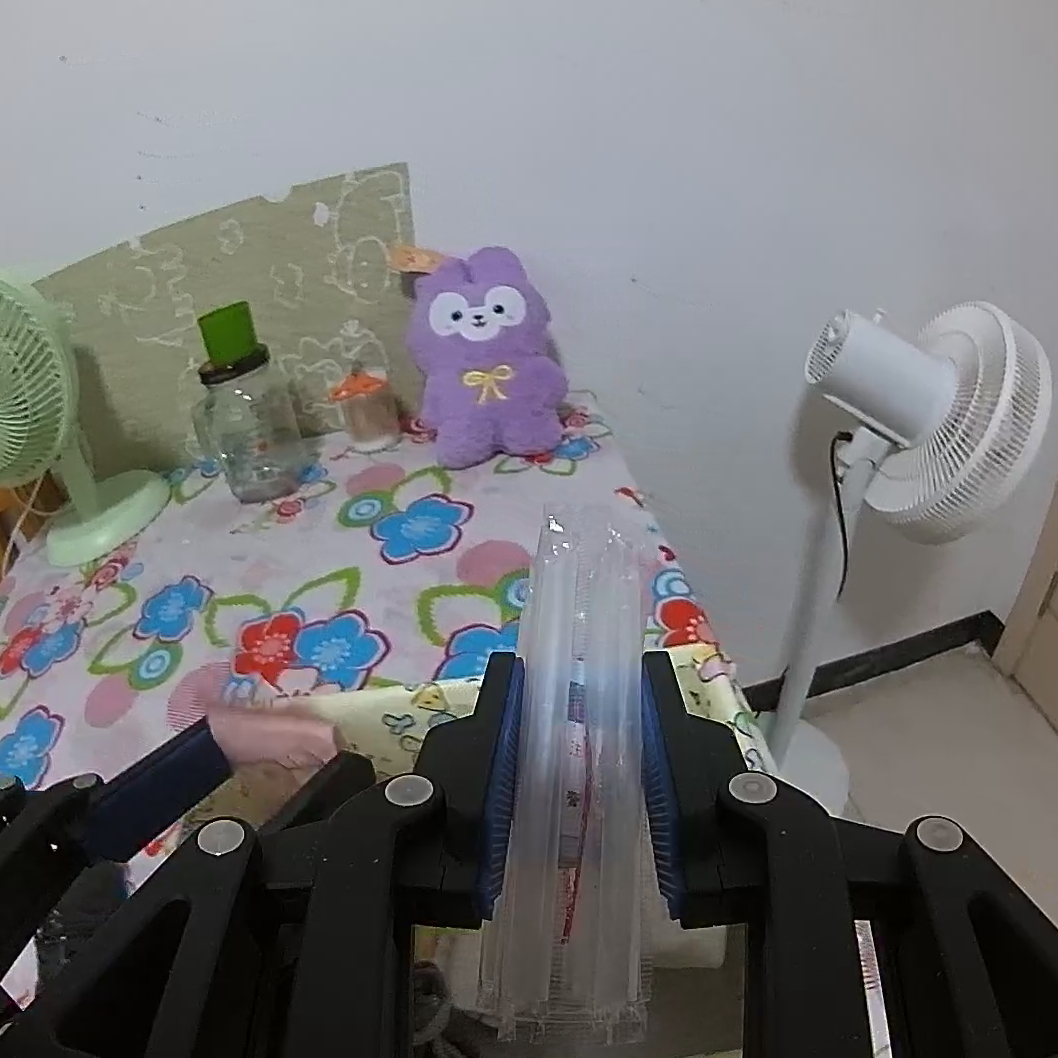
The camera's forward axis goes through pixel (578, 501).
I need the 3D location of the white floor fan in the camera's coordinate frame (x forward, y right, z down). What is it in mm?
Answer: [561, 398, -117]
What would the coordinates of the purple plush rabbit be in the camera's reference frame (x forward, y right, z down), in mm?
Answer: [545, -90, -172]
